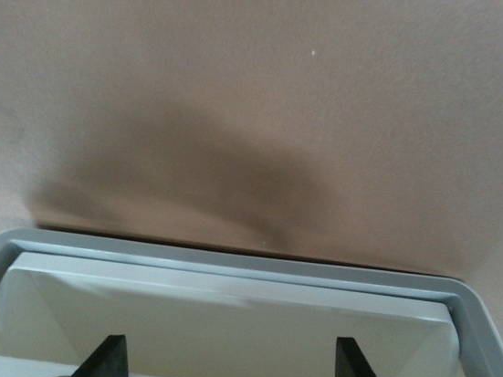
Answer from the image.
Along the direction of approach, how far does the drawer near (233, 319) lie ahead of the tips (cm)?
4.9
